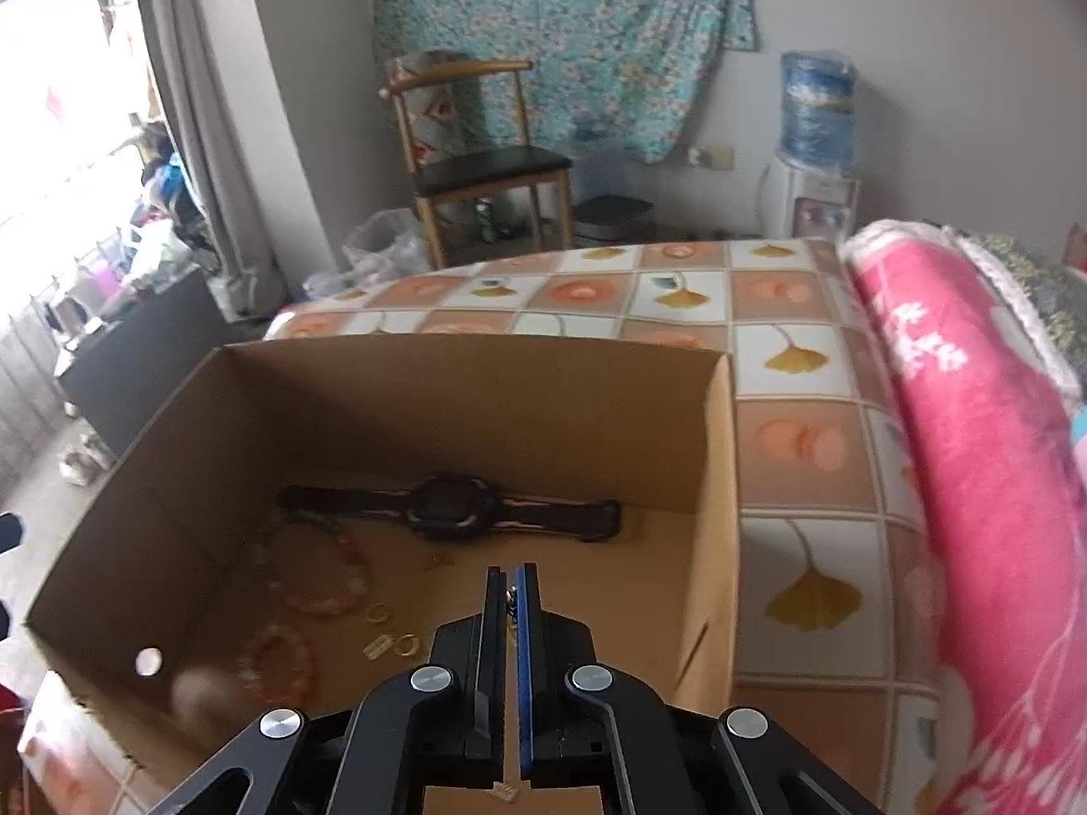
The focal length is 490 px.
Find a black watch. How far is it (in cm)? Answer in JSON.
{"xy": [452, 507], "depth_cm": 27.9}
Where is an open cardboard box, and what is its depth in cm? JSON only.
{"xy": [424, 393], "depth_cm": 25.8}
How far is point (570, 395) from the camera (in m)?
0.23
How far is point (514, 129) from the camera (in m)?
1.49
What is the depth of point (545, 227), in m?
1.54
